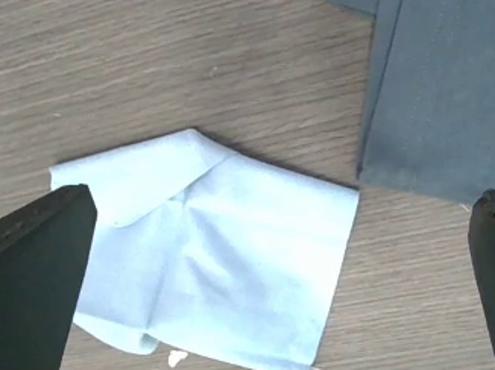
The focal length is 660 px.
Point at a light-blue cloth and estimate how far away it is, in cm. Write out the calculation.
Pixel: (205, 255)
Edge pixels: (163, 343), (216, 141)
Apparent size = sqrt((216 - 163)**2 + (343 - 141)**2) = 209 px
Actual size ~ 8.5 cm
Distance from the camera = focal length * actual size / apparent size = 660 * 8.5 / 209 = 26.8 cm
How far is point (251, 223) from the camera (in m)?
0.27
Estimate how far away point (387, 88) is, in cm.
25.4
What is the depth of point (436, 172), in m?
0.25
